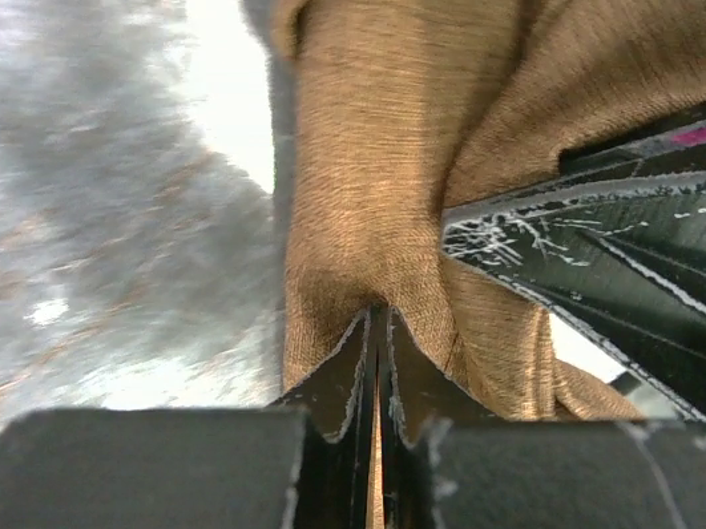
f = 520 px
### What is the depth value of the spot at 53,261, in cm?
Approximately 10.7 centimeters.

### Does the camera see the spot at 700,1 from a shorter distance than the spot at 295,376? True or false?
True.

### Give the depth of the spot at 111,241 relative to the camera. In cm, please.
Approximately 11.1 centimeters.

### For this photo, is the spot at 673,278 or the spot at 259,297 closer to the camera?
The spot at 673,278.

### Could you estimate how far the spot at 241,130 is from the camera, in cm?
Approximately 11.3 centimeters.

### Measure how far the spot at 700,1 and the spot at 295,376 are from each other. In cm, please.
Approximately 12.8 centimeters.

